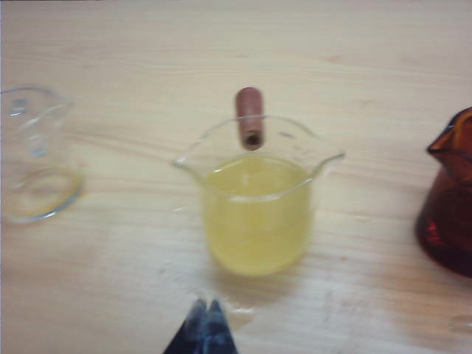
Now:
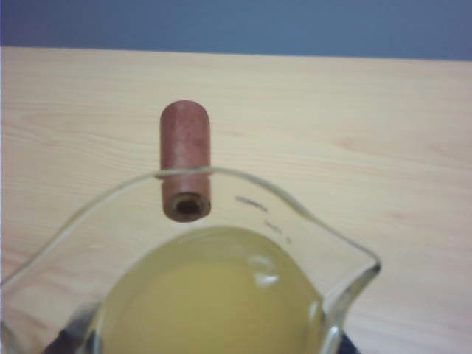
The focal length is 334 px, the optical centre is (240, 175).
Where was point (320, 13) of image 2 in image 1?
out of view
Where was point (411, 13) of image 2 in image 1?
out of view
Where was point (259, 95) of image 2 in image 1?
[259, 29]
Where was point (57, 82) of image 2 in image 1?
[82, 25]
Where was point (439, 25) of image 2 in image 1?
out of view
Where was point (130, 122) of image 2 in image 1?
[149, 51]
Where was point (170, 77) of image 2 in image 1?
[181, 18]
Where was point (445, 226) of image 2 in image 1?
[400, 108]
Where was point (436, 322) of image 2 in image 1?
[383, 160]
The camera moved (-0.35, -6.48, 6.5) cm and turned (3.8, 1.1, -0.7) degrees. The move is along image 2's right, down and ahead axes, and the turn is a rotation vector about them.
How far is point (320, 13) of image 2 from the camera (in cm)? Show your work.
Match in image 1: out of view, so can't triangulate
Estimated depth ≈ 40.0 cm
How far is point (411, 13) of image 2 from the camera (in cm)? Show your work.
Match in image 1: out of view, so can't triangulate
Estimated depth ≈ 37.8 cm
